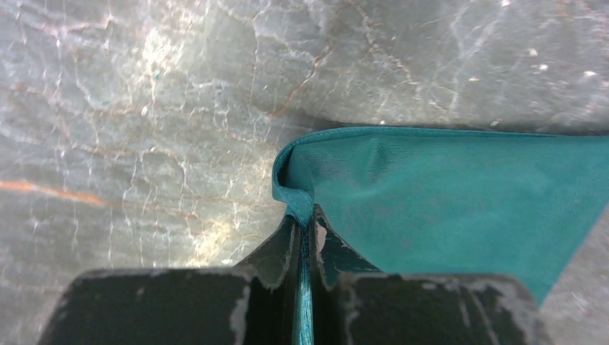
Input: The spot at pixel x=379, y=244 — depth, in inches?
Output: 8.0 inches
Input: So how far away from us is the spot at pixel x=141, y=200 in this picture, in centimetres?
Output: 17.1 centimetres
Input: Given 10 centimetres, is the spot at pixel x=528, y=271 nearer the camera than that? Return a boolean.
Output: false
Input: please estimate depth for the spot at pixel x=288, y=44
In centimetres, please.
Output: 13.5 centimetres
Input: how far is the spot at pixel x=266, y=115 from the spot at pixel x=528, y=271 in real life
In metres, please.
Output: 0.222 metres
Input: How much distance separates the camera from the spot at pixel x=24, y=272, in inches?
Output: 7.6 inches
